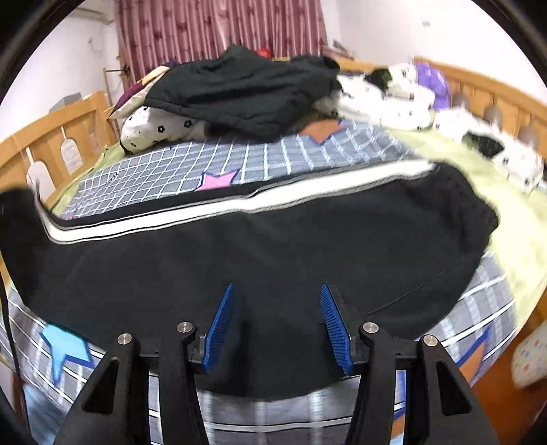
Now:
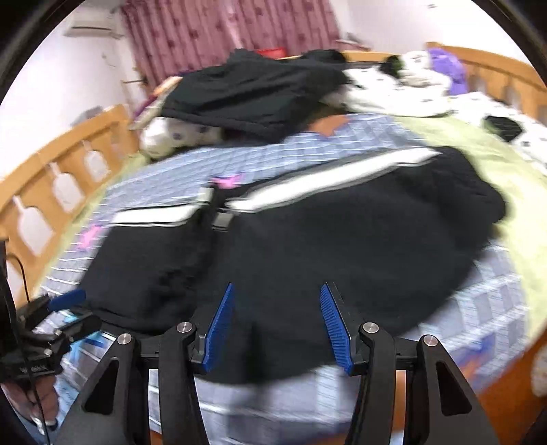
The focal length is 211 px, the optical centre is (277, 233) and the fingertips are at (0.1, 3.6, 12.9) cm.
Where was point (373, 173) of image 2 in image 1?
[373, 182]
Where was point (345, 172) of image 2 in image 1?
[347, 179]
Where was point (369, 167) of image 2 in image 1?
[370, 176]
